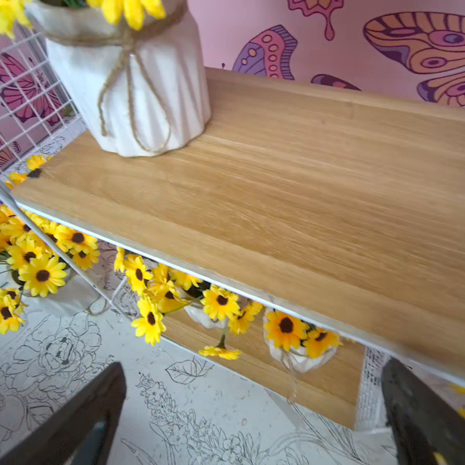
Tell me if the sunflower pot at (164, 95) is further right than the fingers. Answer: No.
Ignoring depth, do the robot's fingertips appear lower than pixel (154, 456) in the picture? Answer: No.
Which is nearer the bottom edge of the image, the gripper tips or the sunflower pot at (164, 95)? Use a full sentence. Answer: The gripper tips are closer to the bottom edge than the sunflower pot at (164, 95).
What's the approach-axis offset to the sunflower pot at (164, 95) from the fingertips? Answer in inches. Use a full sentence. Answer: The approach-axis offset between the TCP and the sunflower pot at (164, 95) is 4.4 inches.
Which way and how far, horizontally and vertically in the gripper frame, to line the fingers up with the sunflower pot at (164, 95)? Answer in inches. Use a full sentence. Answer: To line the gripper up with the sunflower pot at (164, 95) in its own frame, it should move 2.2 inches to the left and 3.3 inches up.
